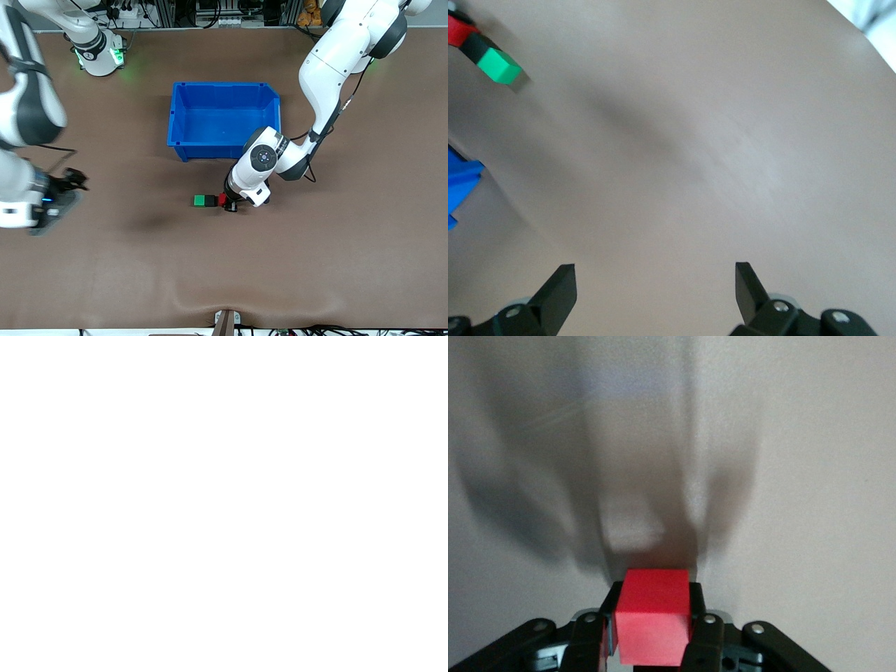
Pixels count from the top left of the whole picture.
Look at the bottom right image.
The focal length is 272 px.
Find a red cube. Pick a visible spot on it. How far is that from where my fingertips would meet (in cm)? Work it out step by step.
Where the fingertips would meet: at (657, 609), depth: about 16.4 cm
Red cube: at (654, 623), depth: about 12.9 cm
Forward = object depth - fingertip depth = 12.9 - 16.4 = -3.5 cm
Right of the fingertips: about 0.1 cm
Down from the fingertips: about -0.7 cm
Straight-line distance = sqrt(forward^2 + right^2 + down^2) = sqrt((-3.5)^2 + 0.1^2 + (-0.7)^2) = 3.6 cm
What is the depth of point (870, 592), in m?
0.180
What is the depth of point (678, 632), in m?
0.130
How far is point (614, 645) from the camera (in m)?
0.130
